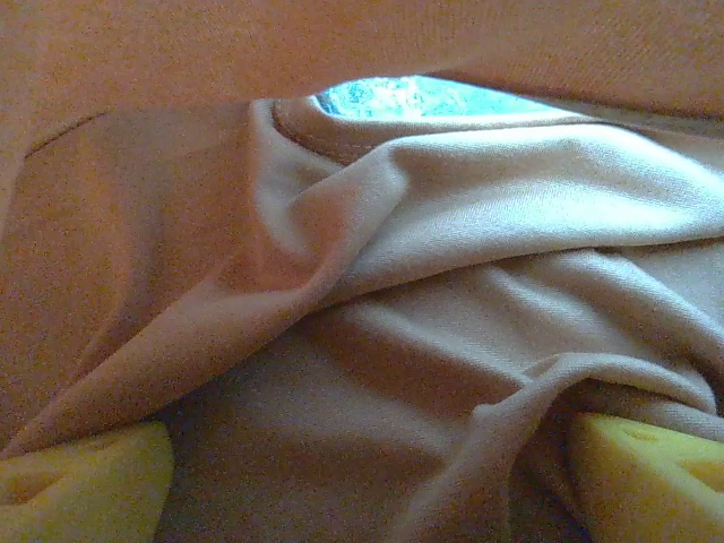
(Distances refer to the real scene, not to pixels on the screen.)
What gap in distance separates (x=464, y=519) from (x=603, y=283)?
0.06 meters

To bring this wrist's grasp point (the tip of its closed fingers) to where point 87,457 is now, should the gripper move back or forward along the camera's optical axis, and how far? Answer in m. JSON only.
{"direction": "back", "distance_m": 0.019}

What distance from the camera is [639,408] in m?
0.09

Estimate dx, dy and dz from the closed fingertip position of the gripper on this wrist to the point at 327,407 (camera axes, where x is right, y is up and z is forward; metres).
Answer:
(-0.009, 0.006, 0.002)

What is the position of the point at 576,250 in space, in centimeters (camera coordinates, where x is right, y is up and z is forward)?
(5.2, 0.5, 10.7)

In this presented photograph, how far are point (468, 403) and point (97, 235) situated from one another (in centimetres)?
9.6

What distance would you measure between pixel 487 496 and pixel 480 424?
1.2cm

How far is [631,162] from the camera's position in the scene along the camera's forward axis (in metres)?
0.11

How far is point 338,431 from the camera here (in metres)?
0.09

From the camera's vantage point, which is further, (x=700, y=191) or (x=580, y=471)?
(x=700, y=191)

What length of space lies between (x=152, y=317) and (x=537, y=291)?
0.300ft

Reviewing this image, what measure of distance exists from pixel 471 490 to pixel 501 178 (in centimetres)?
7.4

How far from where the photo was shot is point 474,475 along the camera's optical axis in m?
0.08

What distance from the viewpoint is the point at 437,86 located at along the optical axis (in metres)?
0.12

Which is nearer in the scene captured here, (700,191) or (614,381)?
(614,381)

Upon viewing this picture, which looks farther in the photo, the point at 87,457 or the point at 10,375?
the point at 10,375

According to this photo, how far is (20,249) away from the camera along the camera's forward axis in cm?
10.9

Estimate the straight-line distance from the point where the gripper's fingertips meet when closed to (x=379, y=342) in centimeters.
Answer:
2.1

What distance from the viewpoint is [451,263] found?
4.05 inches

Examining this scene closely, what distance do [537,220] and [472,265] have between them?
21mm

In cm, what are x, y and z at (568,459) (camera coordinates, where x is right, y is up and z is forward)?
(4.4, -4.0, 9.4)

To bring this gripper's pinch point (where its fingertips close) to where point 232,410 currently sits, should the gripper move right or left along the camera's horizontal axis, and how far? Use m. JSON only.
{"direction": "left", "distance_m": 0.029}

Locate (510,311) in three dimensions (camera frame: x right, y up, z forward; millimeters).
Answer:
(34, -9, 102)

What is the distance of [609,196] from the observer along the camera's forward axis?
110mm

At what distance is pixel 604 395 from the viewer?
88 mm
